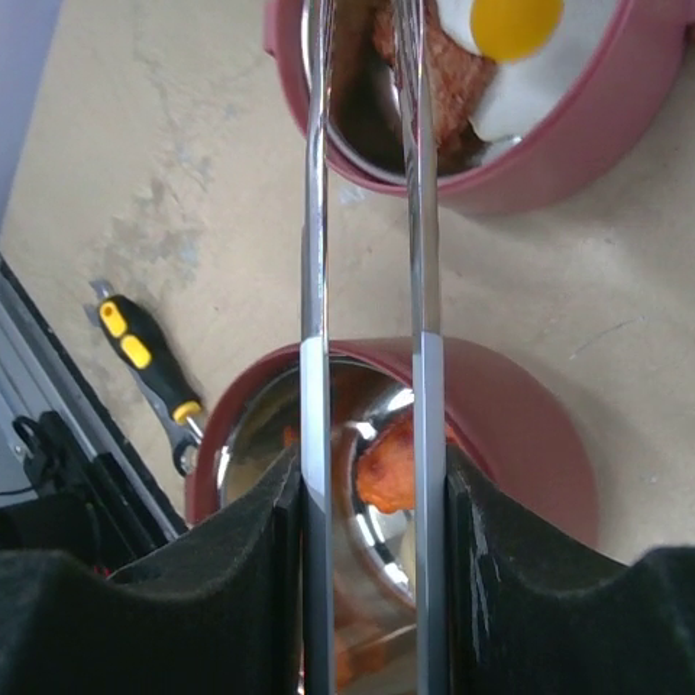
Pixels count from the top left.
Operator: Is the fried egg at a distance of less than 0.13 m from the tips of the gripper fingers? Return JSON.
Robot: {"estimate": false}
